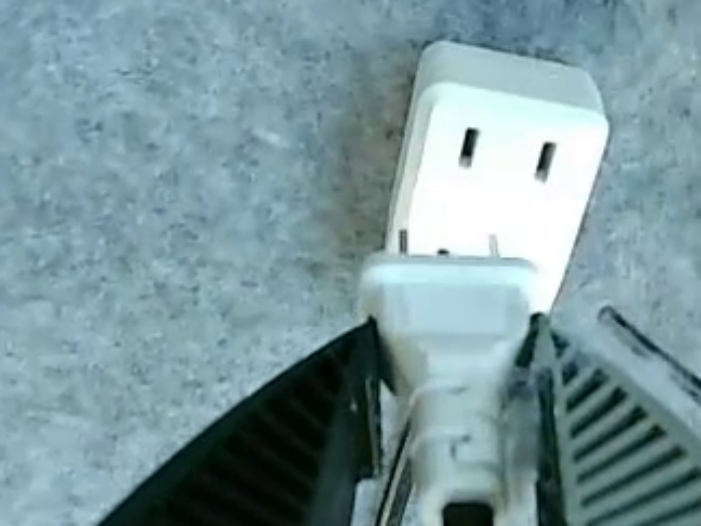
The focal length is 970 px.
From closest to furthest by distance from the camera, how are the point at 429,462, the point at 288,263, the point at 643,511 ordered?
the point at 643,511 < the point at 429,462 < the point at 288,263

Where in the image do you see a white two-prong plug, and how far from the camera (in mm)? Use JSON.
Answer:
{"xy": [448, 330], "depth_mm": 125}

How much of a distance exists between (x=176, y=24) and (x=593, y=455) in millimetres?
100

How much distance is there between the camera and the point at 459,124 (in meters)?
0.145

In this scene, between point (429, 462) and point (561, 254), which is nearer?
point (429, 462)

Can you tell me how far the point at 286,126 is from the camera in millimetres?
168

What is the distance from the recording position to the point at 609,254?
17.8cm

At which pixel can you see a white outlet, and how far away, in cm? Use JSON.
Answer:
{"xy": [505, 146], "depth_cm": 14.6}

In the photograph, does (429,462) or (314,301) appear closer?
(429,462)

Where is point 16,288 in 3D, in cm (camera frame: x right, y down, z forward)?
(-6.0, 0.5, 18.5)

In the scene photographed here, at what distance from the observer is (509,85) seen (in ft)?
0.477

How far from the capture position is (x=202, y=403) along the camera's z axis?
0.196 m

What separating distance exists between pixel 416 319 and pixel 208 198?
61mm

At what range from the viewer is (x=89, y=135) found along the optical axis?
171 millimetres

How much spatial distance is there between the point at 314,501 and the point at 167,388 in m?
0.097

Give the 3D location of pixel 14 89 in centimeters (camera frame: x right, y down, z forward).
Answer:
(-5.5, -2.9, 16.7)

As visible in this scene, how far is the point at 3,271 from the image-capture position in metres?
0.183

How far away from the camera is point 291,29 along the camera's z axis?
0.526 ft

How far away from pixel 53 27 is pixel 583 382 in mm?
103
